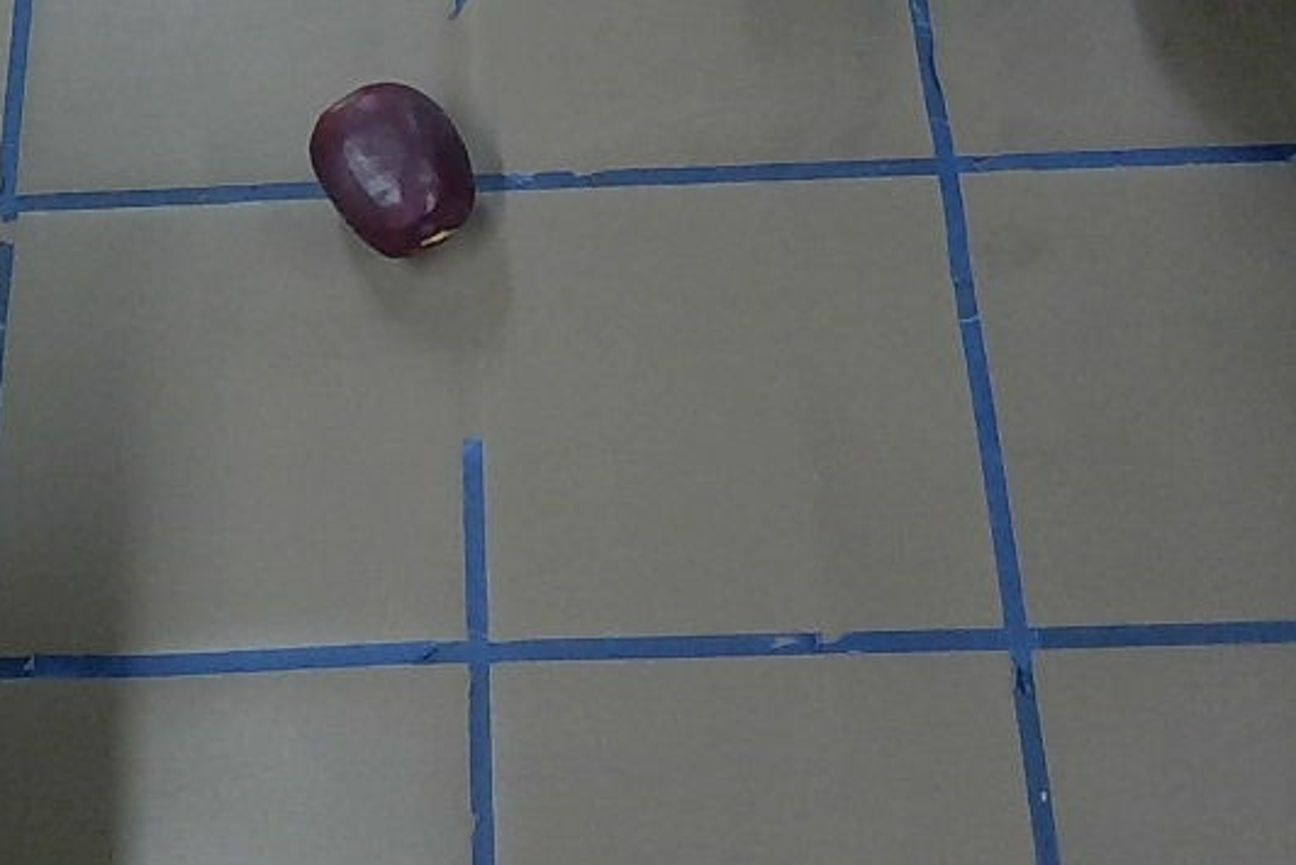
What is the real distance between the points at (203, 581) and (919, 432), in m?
0.350
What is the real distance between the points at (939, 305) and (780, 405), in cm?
9.5
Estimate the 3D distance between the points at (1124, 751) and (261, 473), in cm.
41.1
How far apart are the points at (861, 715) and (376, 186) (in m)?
0.328
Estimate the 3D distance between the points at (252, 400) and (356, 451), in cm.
5.8
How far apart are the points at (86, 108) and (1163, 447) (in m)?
0.568
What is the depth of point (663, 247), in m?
0.865
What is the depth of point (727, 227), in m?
0.866
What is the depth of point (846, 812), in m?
0.747
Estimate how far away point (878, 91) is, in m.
0.896
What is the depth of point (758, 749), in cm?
76.3
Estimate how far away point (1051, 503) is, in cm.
80.2
